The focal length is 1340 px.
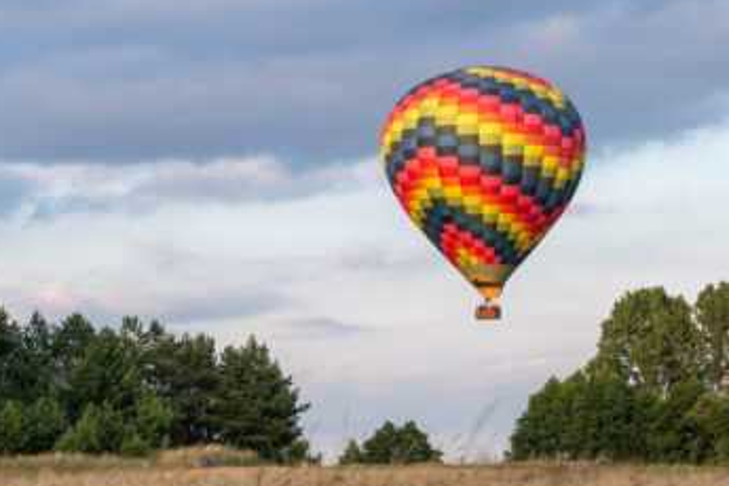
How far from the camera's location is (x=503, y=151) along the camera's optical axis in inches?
2075

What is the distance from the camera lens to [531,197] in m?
53.9

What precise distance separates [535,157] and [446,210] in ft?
14.0

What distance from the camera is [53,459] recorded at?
5466 centimetres

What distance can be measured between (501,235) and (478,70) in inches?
272

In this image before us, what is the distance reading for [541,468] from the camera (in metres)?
36.1

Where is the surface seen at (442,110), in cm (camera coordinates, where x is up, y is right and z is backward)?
(531, 316, -5370)

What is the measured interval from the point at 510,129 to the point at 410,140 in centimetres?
427

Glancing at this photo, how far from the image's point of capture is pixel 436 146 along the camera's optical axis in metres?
53.6

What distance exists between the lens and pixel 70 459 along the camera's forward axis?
5417 cm

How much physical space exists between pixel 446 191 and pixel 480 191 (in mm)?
1503

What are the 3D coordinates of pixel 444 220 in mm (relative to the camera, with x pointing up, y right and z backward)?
(919, 3332, -55183)

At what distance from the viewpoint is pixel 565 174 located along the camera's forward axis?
180 feet

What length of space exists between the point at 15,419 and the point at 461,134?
37884 millimetres

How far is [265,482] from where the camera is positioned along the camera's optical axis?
731 inches

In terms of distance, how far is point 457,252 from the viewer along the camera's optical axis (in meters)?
56.2

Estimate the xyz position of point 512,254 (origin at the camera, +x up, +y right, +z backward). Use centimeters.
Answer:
(-49, 623, -5602)
